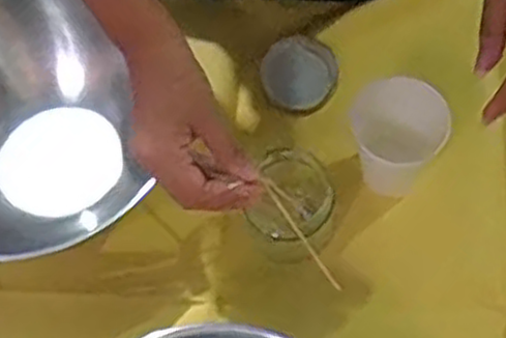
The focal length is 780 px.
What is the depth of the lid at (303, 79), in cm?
70.0
